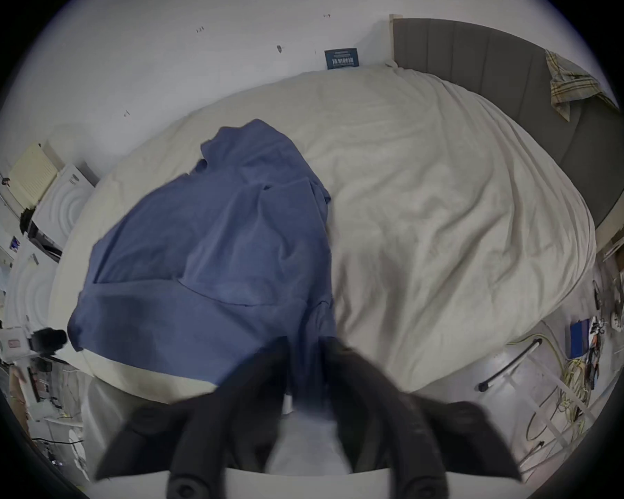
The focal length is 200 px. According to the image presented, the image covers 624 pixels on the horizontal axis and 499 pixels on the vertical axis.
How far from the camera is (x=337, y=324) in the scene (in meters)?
0.171

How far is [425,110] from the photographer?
32.8 cm

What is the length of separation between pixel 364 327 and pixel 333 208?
0.143m

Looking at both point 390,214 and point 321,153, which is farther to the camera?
point 321,153

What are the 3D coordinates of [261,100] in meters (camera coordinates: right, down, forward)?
(-0.173, -0.513, 0.538)

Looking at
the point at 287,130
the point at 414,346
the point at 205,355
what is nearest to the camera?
the point at 414,346

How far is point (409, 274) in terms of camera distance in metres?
0.179

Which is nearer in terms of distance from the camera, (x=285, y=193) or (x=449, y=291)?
(x=449, y=291)

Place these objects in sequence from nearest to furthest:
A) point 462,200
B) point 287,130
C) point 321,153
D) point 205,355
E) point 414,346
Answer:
point 414,346, point 205,355, point 462,200, point 321,153, point 287,130

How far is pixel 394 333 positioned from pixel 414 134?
334 mm

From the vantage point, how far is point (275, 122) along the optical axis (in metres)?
0.395

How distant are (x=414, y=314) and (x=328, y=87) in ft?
2.189

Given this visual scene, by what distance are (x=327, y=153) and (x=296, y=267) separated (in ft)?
0.676

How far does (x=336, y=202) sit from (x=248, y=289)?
14.7 cm

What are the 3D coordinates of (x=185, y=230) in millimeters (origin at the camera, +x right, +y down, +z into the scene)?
(-192, -30, 260)

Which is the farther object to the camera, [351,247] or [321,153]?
[321,153]

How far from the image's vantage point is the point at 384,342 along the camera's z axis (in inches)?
6.06

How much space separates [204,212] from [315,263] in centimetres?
19.8

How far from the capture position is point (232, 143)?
0.339 m

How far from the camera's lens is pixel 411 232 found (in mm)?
202

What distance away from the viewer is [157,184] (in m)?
0.374

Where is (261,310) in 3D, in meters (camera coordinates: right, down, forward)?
(-0.049, 0.059, 0.181)

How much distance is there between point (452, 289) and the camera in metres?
0.162
